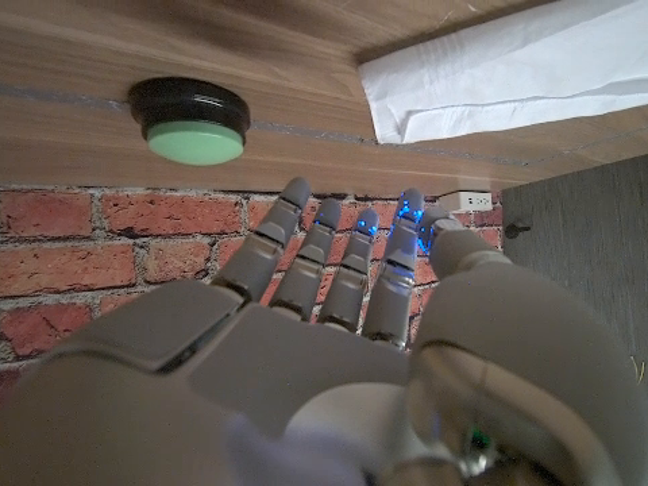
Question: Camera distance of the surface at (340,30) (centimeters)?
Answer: 18.5 centimeters

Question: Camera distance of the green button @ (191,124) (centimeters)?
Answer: 23.8 centimeters

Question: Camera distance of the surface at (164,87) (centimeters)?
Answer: 22.9 centimeters

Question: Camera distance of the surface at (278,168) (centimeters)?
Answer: 44.9 centimeters

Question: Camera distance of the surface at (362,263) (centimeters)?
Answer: 13.8 centimeters

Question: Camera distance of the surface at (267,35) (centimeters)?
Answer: 18.9 centimeters

